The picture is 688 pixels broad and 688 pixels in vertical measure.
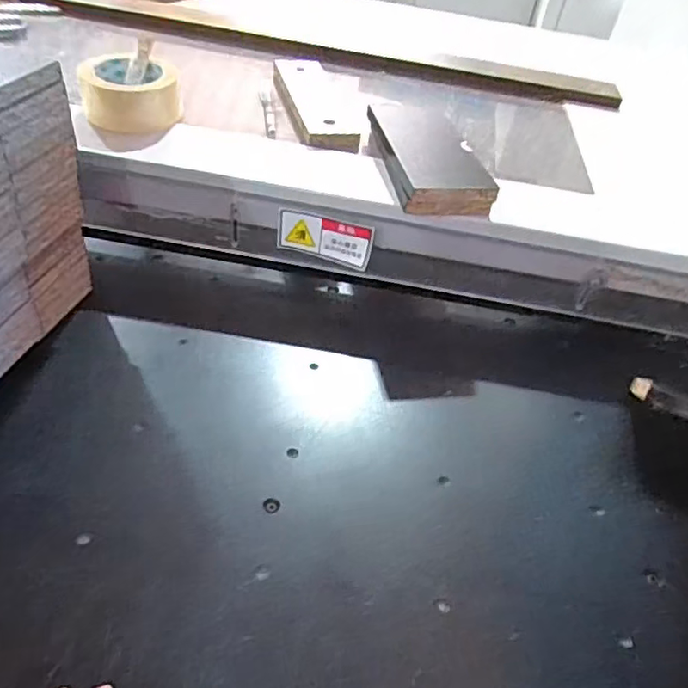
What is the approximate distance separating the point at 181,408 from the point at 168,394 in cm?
2.2

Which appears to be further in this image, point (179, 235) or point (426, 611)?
point (179, 235)

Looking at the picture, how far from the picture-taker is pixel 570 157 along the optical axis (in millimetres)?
752

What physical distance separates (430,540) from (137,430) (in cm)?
26.1

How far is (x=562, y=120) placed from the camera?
0.830m

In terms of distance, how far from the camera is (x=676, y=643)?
42.7 cm

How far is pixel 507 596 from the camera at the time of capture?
1.412 feet

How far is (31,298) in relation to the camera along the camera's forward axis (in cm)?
52.8

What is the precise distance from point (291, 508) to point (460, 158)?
392mm

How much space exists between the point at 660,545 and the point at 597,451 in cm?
9.3

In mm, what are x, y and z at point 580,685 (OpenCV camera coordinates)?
(156, 225, 392)

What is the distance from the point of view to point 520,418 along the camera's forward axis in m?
0.560

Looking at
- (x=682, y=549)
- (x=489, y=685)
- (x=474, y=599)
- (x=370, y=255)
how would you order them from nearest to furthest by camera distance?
1. (x=489, y=685)
2. (x=474, y=599)
3. (x=682, y=549)
4. (x=370, y=255)

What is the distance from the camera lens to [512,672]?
39.1 centimetres

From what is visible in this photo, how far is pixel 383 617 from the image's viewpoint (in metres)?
0.409

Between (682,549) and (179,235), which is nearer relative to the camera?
(682,549)

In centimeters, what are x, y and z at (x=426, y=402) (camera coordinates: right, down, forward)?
(7.9, 5.5, 56.6)

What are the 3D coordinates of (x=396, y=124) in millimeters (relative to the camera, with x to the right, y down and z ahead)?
(60, -253, 687)

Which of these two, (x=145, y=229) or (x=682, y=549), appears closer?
(x=682, y=549)

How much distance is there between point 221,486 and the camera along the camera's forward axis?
1.555 ft

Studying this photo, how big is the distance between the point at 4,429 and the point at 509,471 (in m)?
0.426

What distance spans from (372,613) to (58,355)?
1.196 feet

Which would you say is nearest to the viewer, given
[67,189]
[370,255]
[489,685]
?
[489,685]
